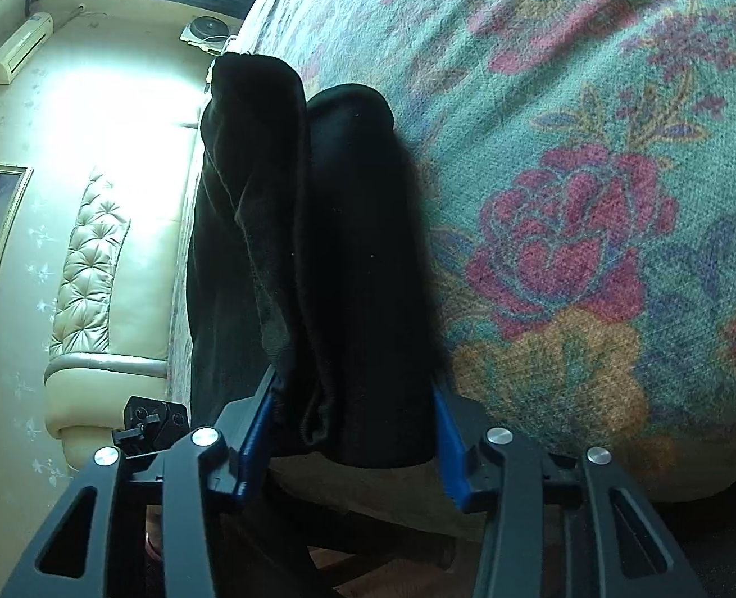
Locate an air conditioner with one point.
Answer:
(18, 49)

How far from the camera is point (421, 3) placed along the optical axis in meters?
0.143

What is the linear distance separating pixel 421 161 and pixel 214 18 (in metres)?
3.197

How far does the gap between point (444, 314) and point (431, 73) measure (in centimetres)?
11.1

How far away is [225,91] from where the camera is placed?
10.0 centimetres

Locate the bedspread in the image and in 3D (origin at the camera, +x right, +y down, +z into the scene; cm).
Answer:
(605, 200), at (6.4, -2.5, 7.4)

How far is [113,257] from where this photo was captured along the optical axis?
118.9cm

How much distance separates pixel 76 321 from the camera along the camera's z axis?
104.6cm

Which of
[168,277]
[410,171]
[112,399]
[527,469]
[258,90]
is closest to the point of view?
[527,469]

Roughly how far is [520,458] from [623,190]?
72mm

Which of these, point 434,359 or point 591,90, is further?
point 434,359

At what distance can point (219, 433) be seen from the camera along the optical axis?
7.6 cm

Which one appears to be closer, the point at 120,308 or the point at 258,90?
the point at 258,90

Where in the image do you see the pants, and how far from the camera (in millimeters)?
(353,268), 114 millimeters

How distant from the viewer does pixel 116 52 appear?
1642 mm

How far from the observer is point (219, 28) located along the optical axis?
197.9cm

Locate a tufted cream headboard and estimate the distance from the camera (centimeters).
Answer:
(90, 268), 113.6 centimeters

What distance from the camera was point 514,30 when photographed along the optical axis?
95 millimetres

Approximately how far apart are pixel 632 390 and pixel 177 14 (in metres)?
3.632

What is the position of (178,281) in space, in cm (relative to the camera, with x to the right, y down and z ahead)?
(-65.4, -5.5, 107.2)

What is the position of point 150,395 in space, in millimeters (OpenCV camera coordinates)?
(-796, 366, 1060)
